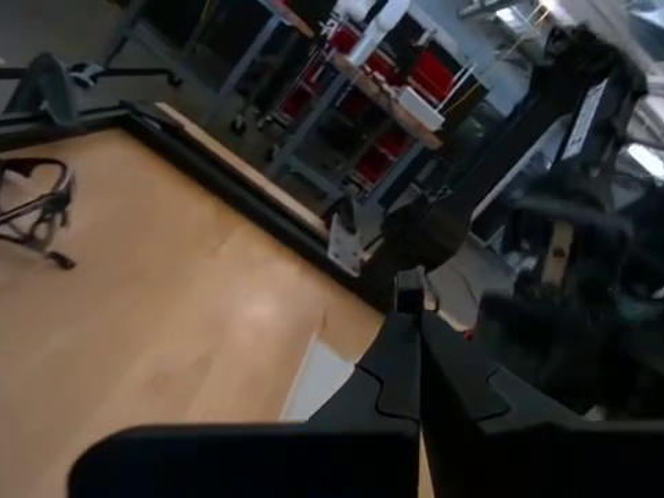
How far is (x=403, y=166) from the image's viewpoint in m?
3.404

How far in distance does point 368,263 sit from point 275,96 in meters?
3.133

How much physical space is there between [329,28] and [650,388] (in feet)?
8.288

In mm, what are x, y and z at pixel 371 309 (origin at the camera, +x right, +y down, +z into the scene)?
(53, 79, 585)

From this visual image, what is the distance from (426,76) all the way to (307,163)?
140.2cm

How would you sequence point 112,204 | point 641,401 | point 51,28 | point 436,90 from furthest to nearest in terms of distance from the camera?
point 436,90 → point 51,28 → point 112,204 → point 641,401

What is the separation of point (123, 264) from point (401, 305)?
0.300 m

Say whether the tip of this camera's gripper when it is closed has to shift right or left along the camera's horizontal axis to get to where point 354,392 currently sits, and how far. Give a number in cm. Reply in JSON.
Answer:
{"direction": "left", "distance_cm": 1.8}

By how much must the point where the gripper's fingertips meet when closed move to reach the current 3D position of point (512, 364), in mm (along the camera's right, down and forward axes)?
(69, 38, 107)

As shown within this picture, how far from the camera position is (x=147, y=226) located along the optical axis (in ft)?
1.347

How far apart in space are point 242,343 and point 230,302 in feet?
0.161

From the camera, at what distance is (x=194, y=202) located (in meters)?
0.503

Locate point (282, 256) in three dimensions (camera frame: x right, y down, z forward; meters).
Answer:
(-0.057, 0.009, 0.540)

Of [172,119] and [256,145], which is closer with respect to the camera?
[172,119]

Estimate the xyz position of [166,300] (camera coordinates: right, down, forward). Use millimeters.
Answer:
(-123, 39, 349)

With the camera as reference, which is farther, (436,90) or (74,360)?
(436,90)

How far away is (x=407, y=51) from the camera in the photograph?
370.0 centimetres

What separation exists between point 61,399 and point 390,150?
3.380 metres

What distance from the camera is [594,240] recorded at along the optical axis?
0.708 ft

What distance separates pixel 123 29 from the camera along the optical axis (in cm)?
236.6

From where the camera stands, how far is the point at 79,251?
332 mm

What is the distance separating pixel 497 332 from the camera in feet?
0.733

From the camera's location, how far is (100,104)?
0.497 meters

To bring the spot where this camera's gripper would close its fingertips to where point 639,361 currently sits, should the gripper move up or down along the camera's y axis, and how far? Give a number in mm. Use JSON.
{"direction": "down", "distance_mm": 41}

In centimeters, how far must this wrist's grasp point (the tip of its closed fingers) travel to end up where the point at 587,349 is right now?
15.5

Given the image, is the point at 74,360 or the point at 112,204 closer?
the point at 74,360

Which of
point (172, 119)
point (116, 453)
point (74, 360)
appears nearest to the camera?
point (116, 453)
